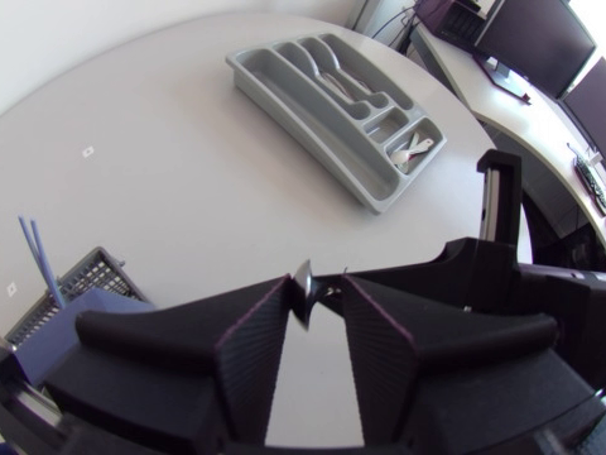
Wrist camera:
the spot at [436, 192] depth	47 cm
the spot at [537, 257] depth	154 cm
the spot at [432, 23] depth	87 cm
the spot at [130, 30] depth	44 cm
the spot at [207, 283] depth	31 cm
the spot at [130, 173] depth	34 cm
